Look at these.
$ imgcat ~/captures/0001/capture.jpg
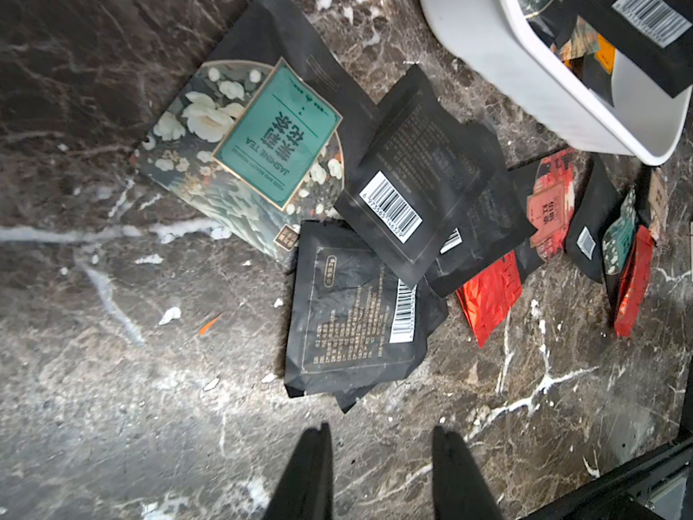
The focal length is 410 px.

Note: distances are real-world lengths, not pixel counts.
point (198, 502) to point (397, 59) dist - 21.7 centimetres
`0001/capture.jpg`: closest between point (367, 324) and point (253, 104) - point (253, 104)
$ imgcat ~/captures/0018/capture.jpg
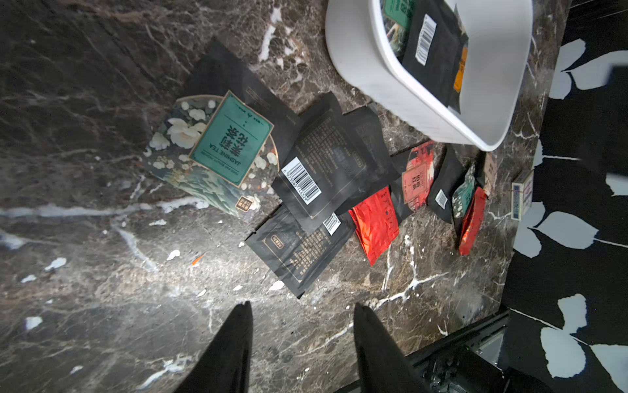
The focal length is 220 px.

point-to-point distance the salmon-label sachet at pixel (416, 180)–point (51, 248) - 31.4 centimetres
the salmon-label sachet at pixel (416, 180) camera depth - 27.2 centimetres
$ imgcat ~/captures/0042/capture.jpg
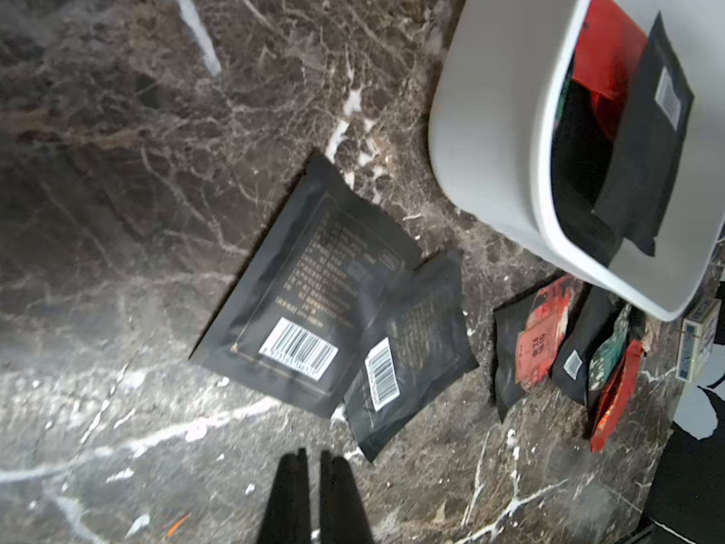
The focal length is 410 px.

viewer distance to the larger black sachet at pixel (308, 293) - 17.3 centimetres
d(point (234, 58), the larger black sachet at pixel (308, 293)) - 8.9 centimetres
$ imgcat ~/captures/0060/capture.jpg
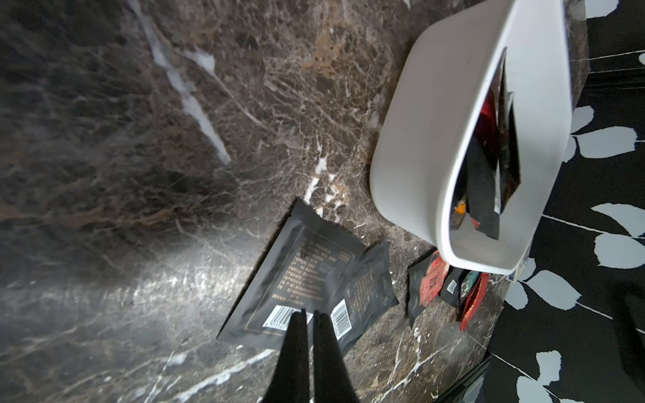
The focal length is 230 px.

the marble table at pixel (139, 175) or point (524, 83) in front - the marble table at pixel (139, 175)
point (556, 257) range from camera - 57.8 centimetres
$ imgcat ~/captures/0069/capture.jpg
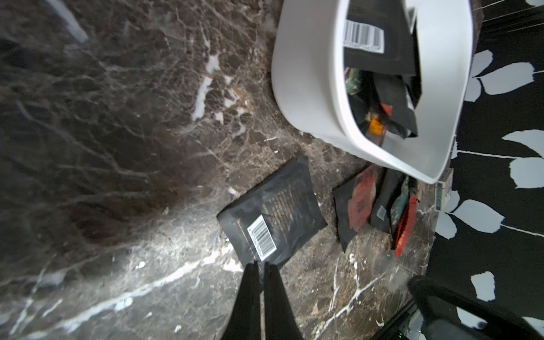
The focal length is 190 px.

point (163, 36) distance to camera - 9.8 centimetres
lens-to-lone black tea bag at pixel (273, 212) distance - 15.8 centimetres
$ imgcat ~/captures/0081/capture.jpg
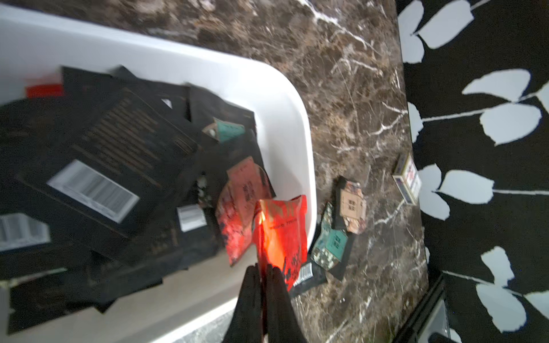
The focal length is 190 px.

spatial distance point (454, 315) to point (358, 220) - 52.3 centimetres
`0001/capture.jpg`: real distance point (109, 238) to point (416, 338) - 15.5 centimetres
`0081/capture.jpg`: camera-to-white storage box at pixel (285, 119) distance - 18.0 centimetres
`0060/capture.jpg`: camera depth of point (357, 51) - 13.9 centimetres
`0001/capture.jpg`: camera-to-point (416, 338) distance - 23.5 centimetres
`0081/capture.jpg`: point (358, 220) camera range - 30.7 centimetres
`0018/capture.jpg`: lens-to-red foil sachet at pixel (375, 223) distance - 23.0 centimetres
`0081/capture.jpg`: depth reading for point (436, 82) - 46.7 centimetres
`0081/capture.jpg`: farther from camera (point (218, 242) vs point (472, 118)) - point (472, 118)
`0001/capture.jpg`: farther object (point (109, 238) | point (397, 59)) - point (397, 59)
